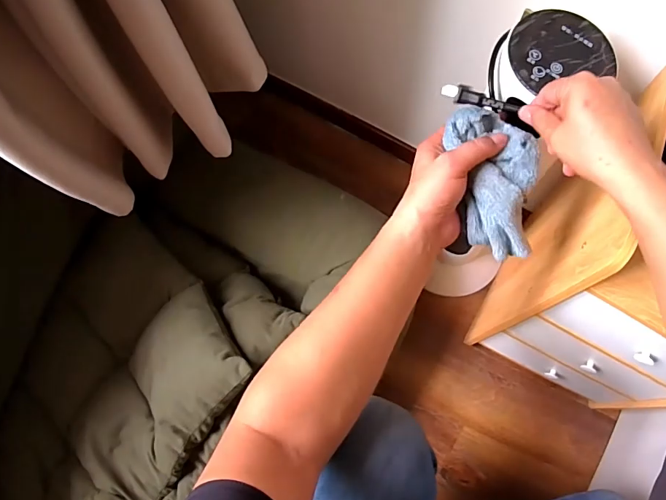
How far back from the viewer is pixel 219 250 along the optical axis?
80.9 centimetres

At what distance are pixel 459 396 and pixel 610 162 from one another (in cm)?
65.7

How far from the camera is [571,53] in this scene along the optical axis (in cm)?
37.7

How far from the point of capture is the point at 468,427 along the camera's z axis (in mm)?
804

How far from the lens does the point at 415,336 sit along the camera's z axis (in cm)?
85.2

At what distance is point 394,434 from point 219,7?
55.2 centimetres

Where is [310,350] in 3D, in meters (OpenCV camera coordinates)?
(-0.020, 0.081, 0.361)

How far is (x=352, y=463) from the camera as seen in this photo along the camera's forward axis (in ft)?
1.321

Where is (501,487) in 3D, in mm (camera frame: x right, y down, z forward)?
(307, 476, 753)

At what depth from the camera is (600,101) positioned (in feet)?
0.911

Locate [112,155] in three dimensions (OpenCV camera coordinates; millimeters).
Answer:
(-356, -142, 641)

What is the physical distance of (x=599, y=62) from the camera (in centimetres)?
36.9

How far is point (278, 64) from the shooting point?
962mm

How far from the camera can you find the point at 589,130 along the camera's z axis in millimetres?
282

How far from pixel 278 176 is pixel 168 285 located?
27.5 centimetres
